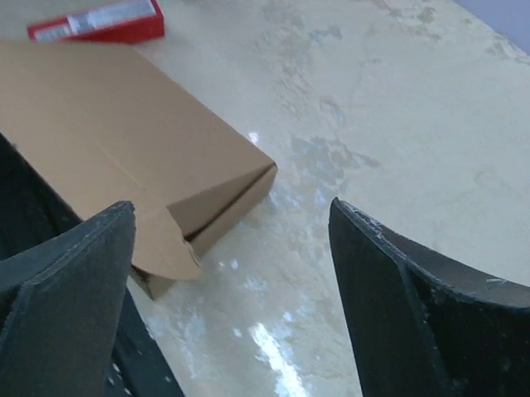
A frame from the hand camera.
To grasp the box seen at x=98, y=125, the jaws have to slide left.
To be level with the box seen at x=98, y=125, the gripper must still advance 18.0 cm.
